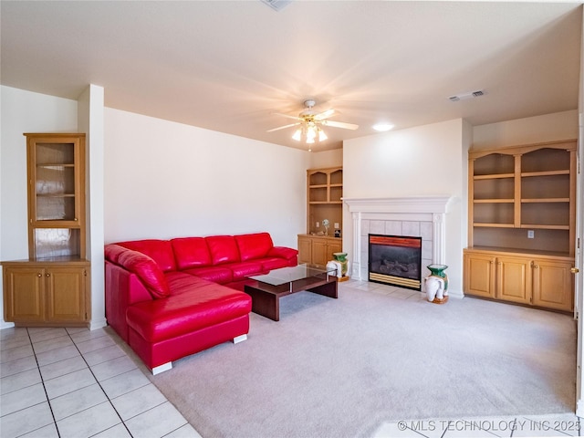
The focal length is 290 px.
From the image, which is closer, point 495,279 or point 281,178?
point 495,279

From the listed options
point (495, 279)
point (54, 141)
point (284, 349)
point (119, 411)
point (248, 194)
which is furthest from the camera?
point (248, 194)

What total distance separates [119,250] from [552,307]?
17.9 ft

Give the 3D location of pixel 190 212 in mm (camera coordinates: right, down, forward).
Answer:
(-1719, -116, 4910)

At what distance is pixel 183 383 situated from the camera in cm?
229

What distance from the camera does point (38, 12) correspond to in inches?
81.3

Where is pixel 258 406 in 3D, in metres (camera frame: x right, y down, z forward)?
(-0.23, 1.31, 2.03)

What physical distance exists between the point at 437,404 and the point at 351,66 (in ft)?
9.58

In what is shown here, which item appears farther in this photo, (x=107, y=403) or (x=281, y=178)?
(x=281, y=178)

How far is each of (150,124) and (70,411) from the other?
12.1 feet

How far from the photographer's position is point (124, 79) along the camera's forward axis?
3121mm

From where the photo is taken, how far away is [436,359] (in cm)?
266

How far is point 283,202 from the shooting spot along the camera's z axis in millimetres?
6480

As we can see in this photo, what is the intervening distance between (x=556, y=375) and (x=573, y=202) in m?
2.54

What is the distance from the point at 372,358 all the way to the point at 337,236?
377cm

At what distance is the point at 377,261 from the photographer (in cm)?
545

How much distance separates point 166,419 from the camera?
190 cm

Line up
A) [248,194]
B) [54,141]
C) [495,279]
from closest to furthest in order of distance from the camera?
[54,141]
[495,279]
[248,194]

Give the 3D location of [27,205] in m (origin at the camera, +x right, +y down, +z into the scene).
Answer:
(-3.09, -0.15, 3.40)

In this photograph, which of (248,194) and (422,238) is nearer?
(422,238)

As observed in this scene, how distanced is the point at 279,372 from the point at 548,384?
2.11m

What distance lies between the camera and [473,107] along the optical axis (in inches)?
155

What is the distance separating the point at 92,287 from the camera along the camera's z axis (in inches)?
131
